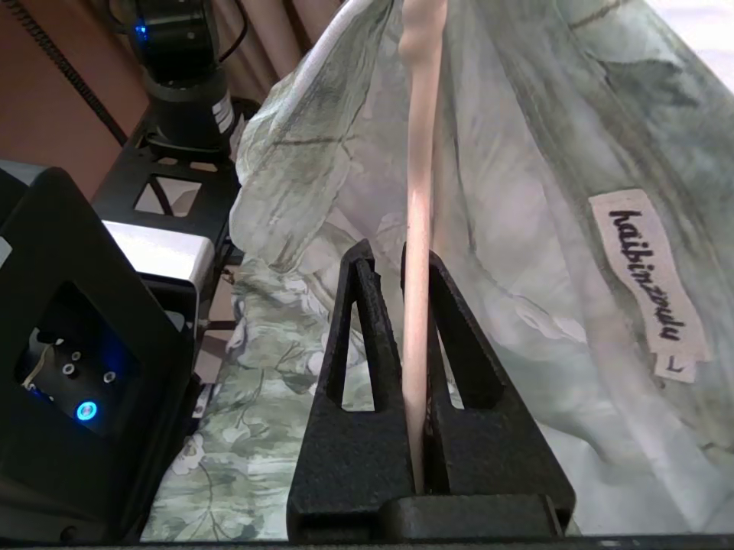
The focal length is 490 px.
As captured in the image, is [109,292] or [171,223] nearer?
[109,292]

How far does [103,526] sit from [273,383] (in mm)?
158

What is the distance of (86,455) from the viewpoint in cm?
30.9

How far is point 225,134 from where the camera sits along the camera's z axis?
541 mm

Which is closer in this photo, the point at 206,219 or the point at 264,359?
the point at 264,359

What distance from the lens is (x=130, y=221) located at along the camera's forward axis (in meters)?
0.49

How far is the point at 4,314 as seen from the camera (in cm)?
22.5

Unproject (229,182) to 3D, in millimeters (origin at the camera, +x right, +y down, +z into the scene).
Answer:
(-149, -99, 531)

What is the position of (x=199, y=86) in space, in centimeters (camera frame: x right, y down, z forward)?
(-16.7, -18.8, 49.0)

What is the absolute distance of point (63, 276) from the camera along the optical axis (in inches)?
10.37

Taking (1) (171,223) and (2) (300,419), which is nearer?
(2) (300,419)

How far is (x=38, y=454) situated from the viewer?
26.3 cm

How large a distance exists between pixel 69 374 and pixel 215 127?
0.28 meters

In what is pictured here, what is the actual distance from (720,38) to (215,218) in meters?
0.50

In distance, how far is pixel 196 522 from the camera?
32.7 cm

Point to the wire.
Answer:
(415, 305)

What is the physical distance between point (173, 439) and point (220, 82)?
35.1cm

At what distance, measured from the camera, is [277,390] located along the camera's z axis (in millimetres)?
354
